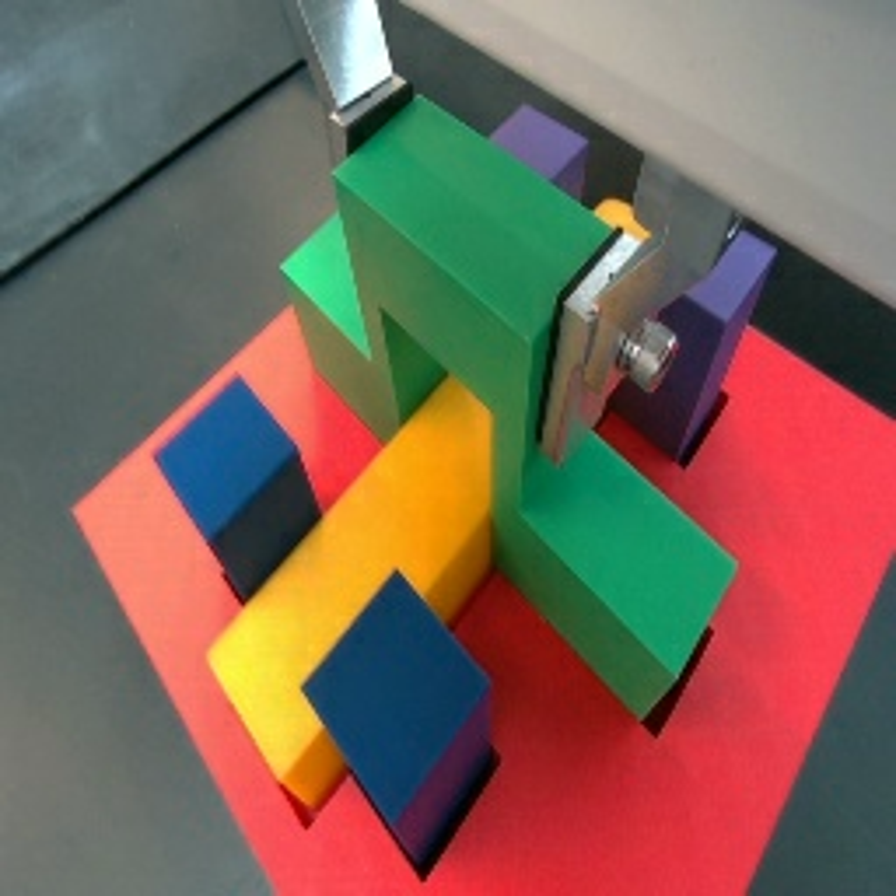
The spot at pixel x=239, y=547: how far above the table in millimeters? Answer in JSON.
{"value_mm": 97}
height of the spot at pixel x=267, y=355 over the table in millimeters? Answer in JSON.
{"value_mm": 52}
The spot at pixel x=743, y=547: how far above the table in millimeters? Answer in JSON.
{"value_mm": 54}
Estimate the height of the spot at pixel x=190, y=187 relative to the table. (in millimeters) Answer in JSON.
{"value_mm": 0}
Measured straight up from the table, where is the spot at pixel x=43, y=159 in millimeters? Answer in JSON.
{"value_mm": 28}
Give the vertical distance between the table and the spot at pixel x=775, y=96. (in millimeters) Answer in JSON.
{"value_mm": 192}
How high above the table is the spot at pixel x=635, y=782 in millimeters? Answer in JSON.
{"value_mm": 54}
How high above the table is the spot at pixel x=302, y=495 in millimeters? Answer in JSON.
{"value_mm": 92}
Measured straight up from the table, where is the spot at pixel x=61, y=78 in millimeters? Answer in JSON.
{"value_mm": 47}
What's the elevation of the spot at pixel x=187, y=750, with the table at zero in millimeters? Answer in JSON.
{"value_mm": 0}
